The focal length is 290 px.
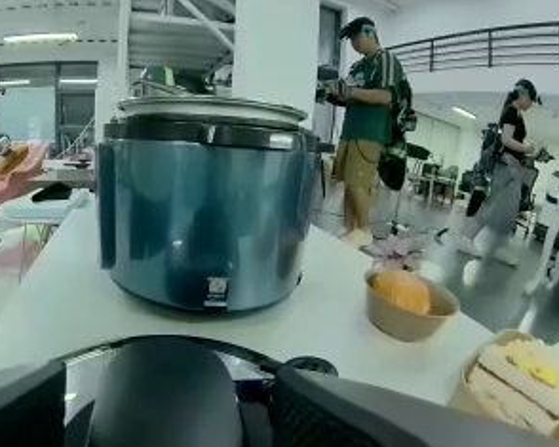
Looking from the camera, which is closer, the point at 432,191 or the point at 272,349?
the point at 272,349

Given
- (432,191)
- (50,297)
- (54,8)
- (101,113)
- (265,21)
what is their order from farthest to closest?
(432,191) > (101,113) > (54,8) > (265,21) > (50,297)

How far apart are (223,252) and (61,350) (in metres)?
0.174

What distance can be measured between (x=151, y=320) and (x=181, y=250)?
0.310 feet

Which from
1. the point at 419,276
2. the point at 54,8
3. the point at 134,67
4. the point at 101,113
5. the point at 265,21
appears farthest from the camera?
the point at 101,113

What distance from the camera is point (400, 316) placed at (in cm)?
31.8

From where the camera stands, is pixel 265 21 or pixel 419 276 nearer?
pixel 419 276

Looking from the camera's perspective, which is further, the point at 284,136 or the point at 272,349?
the point at 272,349

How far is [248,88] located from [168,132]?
0.863 m

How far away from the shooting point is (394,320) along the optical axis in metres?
0.325

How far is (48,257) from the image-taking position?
1.098ft

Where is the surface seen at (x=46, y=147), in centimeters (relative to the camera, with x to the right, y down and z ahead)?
(-247.7, -90.0, 239.9)

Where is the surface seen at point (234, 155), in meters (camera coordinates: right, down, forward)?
(-0.034, -0.056, 0.231)

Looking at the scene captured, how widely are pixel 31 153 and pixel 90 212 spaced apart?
2.876 metres

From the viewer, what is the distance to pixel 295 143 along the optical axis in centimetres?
25.2

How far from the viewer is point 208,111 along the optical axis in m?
0.229

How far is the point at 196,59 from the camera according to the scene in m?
1.601

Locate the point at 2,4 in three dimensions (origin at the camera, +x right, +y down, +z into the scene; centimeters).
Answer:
(-348.1, -325.7, 218.4)

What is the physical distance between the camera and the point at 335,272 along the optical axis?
1.605ft

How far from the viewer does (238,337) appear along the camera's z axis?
0.279m

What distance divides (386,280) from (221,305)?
0.676ft

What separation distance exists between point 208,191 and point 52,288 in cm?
24.1

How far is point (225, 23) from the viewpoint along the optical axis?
109.0cm
